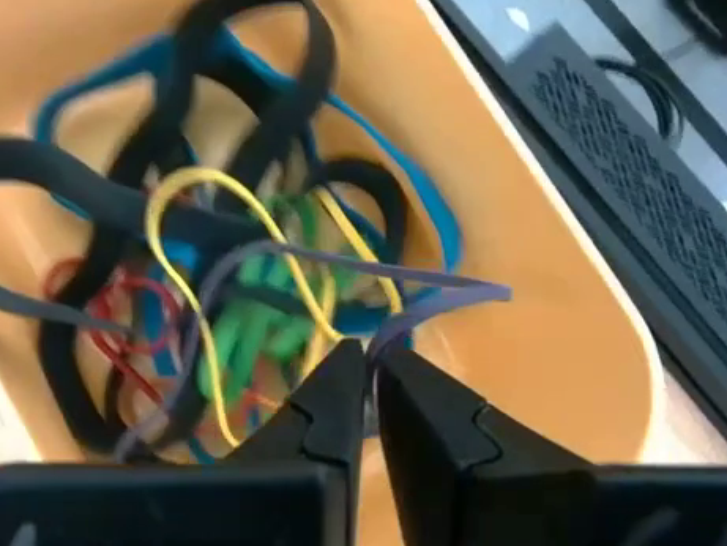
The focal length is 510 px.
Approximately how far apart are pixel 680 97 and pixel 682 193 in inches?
37.52

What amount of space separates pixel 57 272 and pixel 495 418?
15.3 centimetres

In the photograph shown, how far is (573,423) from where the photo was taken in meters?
0.139

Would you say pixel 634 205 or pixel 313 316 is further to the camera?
pixel 634 205

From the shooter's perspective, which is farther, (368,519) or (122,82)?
(122,82)

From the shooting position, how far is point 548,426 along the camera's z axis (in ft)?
0.478

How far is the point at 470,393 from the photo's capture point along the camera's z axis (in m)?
0.080

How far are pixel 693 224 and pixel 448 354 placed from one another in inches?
20.60

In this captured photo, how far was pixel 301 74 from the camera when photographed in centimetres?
14.7

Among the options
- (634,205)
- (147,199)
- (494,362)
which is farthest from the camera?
(634,205)

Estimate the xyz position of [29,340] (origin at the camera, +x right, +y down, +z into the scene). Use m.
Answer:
(-0.098, 0.020, 0.140)

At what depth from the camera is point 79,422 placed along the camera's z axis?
0.141 meters

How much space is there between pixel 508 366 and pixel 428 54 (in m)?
0.092

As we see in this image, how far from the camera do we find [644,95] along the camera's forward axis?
1.014m

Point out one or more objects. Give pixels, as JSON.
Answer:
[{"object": "purple-grey band", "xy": [448, 283]}]

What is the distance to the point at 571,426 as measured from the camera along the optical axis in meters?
0.139

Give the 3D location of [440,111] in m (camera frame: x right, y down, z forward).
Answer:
(0.021, -0.044, 0.141)

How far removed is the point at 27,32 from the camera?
0.144 m
